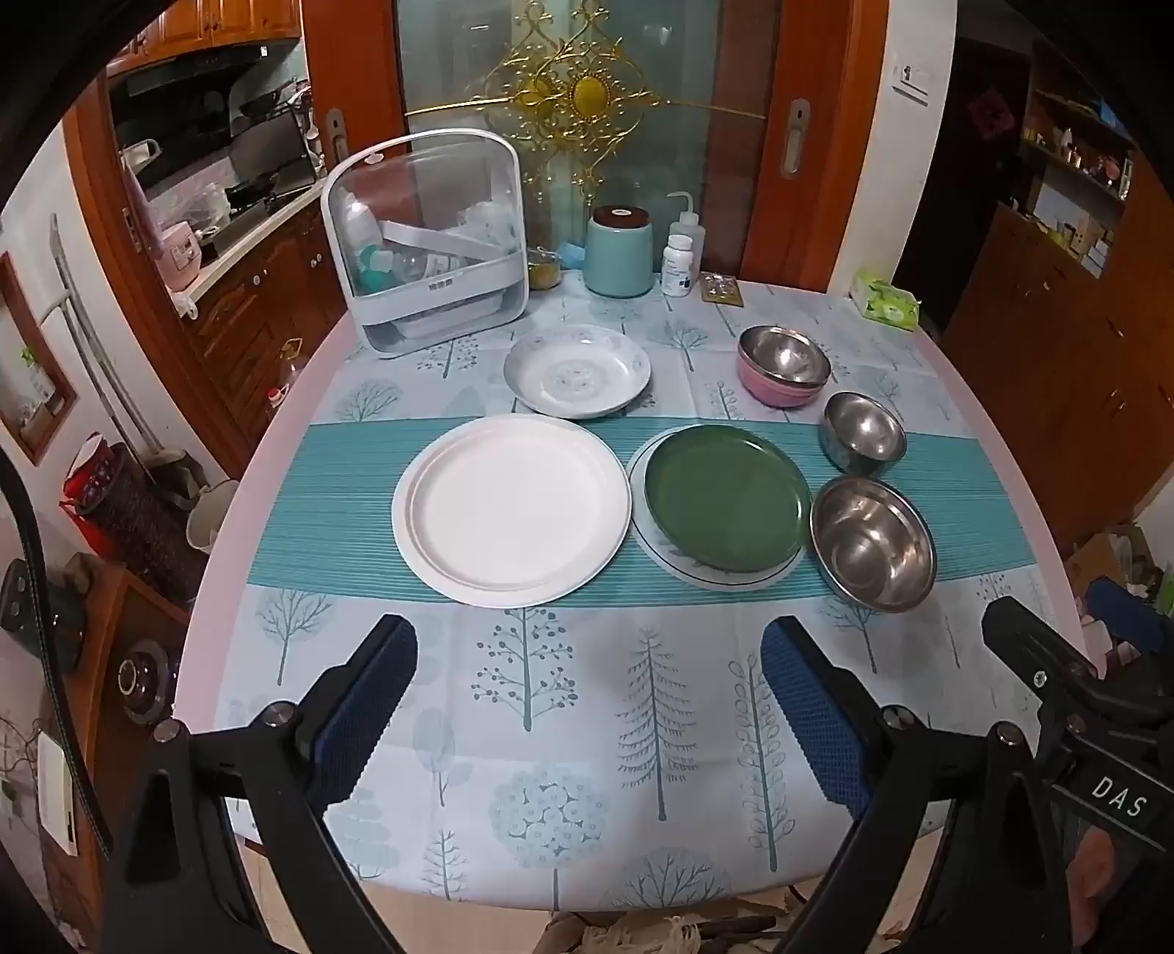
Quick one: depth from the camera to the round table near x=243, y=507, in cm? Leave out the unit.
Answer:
43.5
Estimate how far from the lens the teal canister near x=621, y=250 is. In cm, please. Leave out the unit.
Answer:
61.0
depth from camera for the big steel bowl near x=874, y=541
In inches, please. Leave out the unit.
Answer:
16.1
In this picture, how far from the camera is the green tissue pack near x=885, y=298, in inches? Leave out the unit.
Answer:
26.7
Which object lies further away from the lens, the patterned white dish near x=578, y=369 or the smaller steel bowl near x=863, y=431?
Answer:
patterned white dish
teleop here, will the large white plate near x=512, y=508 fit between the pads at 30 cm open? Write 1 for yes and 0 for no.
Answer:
1
